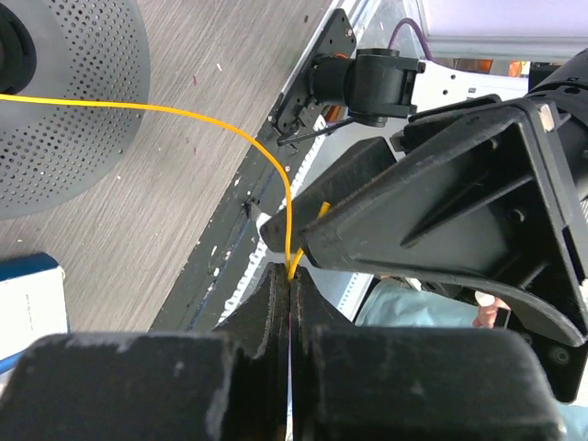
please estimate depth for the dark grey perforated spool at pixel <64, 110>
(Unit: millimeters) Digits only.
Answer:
232
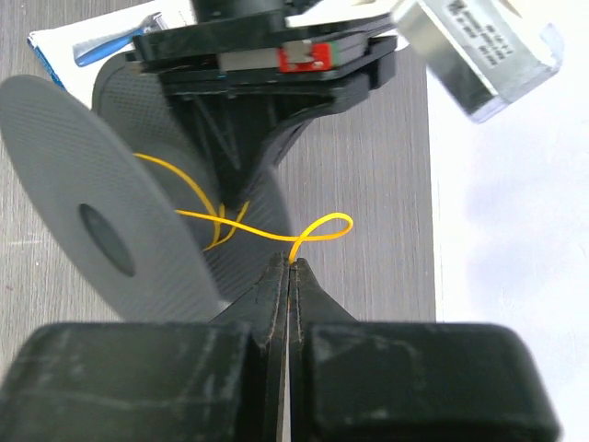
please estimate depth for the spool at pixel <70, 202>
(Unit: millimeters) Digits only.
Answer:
223
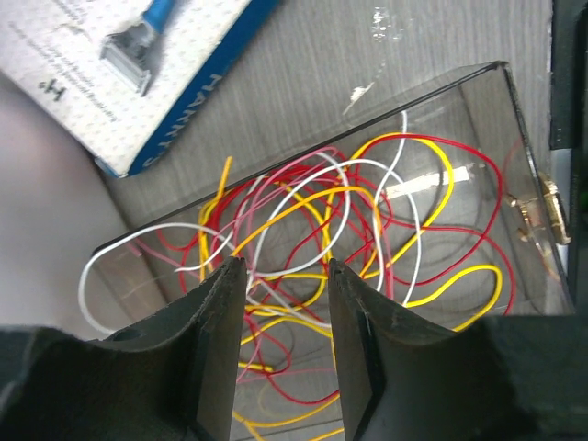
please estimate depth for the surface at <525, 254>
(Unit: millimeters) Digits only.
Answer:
225
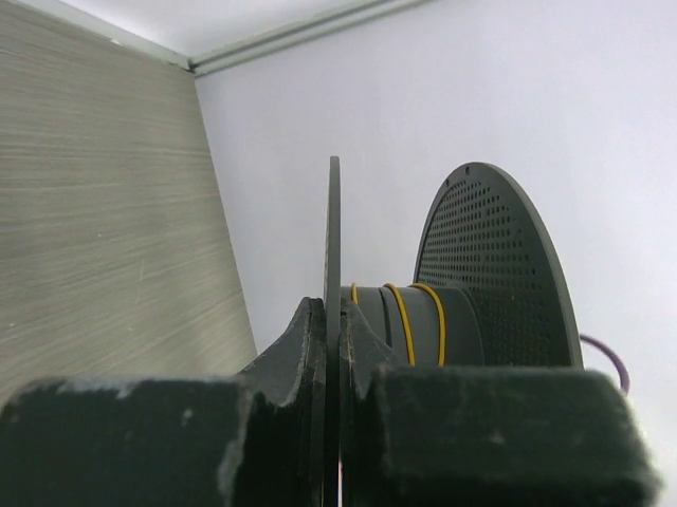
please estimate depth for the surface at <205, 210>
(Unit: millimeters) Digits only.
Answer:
720
